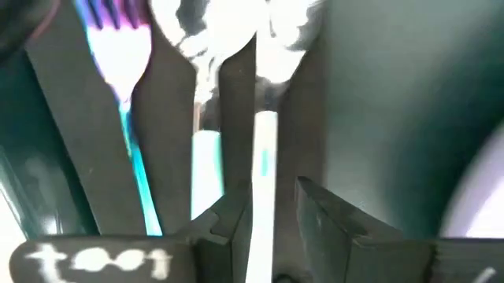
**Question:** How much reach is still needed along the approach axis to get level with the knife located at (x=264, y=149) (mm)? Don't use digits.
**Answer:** Ten millimetres.

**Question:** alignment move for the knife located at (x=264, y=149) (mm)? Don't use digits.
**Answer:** Six millimetres to the left; fourteen millimetres up.

